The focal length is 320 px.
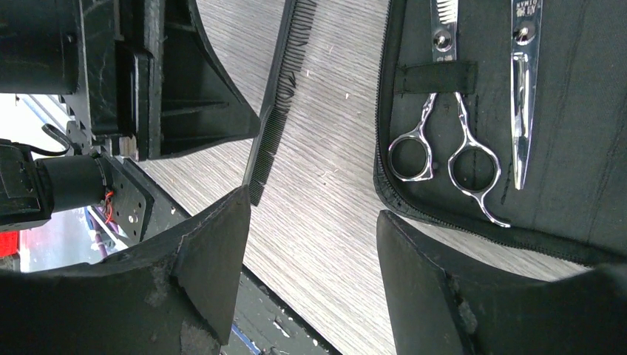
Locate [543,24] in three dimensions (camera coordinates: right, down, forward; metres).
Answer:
(0.106, -0.071, 0.146)

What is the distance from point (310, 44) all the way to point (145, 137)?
0.125m

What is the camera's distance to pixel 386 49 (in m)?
0.178

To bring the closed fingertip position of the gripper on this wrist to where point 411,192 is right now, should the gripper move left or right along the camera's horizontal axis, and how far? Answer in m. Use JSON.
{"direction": "right", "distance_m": 0.058}

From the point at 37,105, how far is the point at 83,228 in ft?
0.696

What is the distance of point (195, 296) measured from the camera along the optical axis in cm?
8.7

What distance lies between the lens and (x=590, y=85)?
141 mm

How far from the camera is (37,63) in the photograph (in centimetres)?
11.8

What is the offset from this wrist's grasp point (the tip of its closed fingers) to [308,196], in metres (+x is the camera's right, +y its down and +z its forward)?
(-0.002, -0.004, 0.086)

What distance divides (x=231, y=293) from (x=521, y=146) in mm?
151

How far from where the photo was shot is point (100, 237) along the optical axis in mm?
433

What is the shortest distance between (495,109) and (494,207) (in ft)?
0.166

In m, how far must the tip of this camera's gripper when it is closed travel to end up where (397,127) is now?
0.078

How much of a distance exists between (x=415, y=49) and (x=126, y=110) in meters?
0.149

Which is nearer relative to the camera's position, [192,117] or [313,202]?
[192,117]

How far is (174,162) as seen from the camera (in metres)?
0.322

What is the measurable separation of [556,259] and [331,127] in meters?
0.145

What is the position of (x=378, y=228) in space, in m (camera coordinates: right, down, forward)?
(0.028, 0.022, 0.139)

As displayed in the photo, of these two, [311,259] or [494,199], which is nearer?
[494,199]

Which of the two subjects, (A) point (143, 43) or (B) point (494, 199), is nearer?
(A) point (143, 43)

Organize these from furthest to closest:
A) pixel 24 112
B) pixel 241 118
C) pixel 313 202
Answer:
pixel 24 112, pixel 313 202, pixel 241 118

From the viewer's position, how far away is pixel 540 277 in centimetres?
16.4

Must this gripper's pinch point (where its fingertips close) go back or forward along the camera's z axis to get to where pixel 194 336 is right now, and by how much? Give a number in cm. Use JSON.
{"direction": "back", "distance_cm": 6.3}

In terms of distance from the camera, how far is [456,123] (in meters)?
0.172

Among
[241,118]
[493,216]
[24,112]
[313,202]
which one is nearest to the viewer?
[493,216]

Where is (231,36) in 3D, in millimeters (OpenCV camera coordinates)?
(-67, -113, 254)

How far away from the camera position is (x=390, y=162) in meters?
0.187
